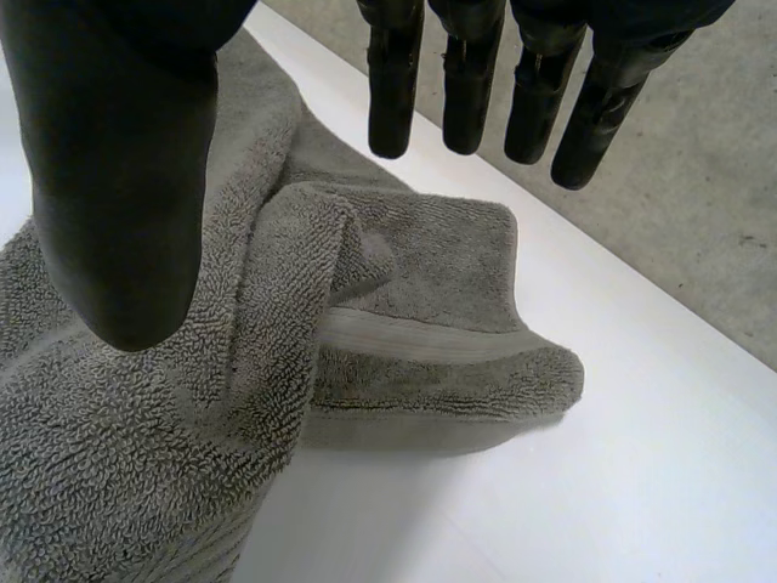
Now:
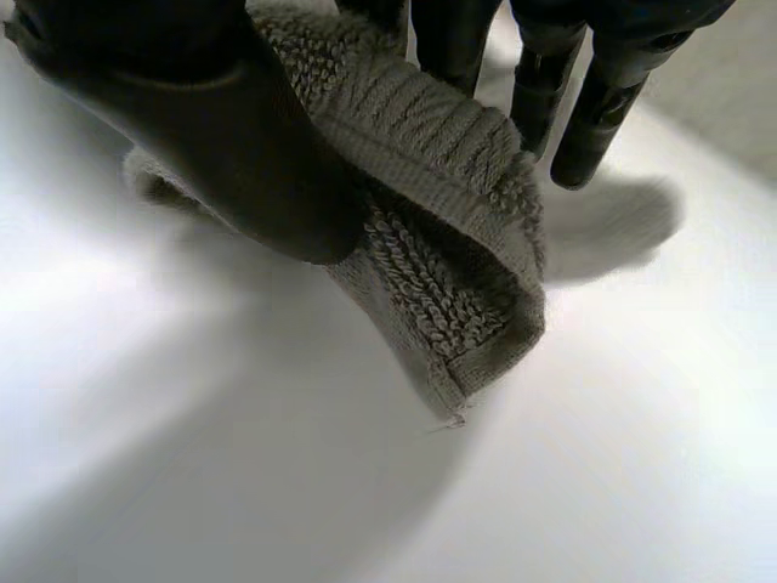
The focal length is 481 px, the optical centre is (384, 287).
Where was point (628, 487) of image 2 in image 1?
out of view
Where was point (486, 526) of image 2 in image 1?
out of view
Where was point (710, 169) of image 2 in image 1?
[643, 294]
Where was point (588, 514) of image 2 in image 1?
out of view
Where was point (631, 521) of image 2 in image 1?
out of view
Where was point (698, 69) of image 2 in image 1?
[630, 201]
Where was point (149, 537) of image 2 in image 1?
out of view
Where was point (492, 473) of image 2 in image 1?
out of view
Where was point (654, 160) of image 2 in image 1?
[589, 289]
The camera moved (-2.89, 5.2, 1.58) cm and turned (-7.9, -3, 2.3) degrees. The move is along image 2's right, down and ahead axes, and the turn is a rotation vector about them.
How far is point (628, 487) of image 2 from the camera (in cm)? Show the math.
Same point in image 1: out of view, so can't triangulate
Depth by eye: about 17.2 cm
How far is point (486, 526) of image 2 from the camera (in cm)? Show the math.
Same point in image 1: out of view, so can't triangulate
Depth by eye: about 14.7 cm
